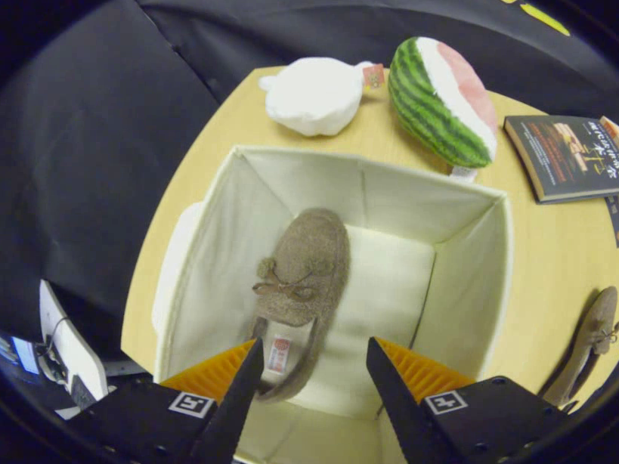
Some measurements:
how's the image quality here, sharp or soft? A bit soft, with dark fisheye-style corners
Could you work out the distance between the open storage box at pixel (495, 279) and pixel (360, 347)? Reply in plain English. roughly 6.9 in
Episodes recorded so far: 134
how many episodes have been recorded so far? 134 episodes
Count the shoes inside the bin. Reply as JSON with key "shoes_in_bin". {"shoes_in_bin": 1}
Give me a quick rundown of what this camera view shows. An open off-white fabric bin sits on a light wood table, with a single brown slip-on shoe with a bow inside it. Around the bin are a white plush item, a watermelon-slice plush, a dark-covered book and another brown shoe at the right edge. Two black gripper fingers with orange ribbed pads reach in from the bottom.
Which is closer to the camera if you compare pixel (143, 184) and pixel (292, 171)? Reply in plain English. That would be pixel (292, 171).
